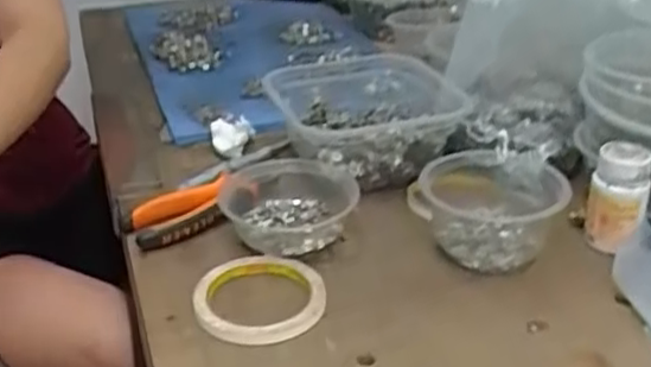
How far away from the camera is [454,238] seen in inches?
25.07

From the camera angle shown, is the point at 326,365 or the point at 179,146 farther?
the point at 179,146

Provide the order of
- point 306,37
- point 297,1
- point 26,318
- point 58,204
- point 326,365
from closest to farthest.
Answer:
point 326,365 → point 26,318 → point 58,204 → point 306,37 → point 297,1

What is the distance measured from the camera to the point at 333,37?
1.104 m

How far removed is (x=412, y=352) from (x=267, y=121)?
14.88 inches

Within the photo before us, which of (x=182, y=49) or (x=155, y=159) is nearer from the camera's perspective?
(x=155, y=159)

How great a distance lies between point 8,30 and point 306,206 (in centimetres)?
52.7

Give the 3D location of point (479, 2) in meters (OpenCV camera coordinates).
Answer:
(0.147, -0.172, 0.749)

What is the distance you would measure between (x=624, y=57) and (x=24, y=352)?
2.089ft

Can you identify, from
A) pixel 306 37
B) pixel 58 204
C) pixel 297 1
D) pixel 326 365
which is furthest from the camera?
pixel 297 1

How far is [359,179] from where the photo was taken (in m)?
0.713

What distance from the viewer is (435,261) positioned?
63.4cm

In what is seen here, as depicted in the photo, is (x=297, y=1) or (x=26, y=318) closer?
(x=26, y=318)

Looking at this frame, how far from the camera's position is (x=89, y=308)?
0.762m

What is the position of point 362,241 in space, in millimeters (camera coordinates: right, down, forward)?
(31, 49, 660)

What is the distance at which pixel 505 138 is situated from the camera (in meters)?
0.738

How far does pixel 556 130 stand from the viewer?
735 mm

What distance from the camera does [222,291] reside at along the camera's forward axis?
0.599 meters

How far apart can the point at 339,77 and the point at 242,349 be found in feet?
1.244

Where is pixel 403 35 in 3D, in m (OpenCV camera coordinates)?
(0.104, -0.197, 1.041)

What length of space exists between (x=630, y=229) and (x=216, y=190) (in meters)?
0.349

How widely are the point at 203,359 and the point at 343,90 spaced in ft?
1.345

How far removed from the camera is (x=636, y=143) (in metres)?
0.634
